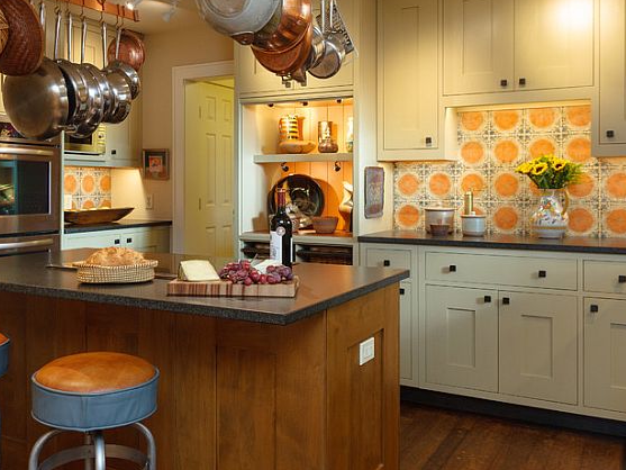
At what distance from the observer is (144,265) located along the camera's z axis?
7.56 ft

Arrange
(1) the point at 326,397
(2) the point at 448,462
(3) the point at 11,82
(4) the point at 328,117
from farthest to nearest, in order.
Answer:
1. (4) the point at 328,117
2. (2) the point at 448,462
3. (3) the point at 11,82
4. (1) the point at 326,397

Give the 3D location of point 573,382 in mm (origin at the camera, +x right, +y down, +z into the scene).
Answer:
(1348, 763, 3660)

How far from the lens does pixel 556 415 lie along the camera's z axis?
3734mm

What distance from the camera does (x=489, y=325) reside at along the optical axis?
3.84m

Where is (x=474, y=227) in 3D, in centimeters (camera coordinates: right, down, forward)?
(98, -5, 417)

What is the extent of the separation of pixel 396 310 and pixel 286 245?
0.53 metres

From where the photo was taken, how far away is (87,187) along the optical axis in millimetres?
5312

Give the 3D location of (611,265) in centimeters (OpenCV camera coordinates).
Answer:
(151, 15, 354)

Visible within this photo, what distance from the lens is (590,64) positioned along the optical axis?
3785 millimetres

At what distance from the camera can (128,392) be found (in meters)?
1.92

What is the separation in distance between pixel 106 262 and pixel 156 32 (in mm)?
3514

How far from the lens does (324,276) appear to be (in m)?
2.51

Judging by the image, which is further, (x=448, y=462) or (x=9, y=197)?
(x=9, y=197)

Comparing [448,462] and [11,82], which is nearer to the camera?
[11,82]

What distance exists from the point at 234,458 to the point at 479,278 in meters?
2.04

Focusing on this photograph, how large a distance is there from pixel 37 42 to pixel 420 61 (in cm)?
250

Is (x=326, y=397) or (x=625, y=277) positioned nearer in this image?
(x=326, y=397)

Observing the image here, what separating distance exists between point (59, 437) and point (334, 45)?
188 cm

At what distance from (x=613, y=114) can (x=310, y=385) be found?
2.59 m

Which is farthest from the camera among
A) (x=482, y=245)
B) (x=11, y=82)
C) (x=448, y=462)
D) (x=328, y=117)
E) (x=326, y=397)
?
(x=328, y=117)

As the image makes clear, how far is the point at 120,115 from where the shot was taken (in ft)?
9.09

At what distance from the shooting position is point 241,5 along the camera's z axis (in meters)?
1.98
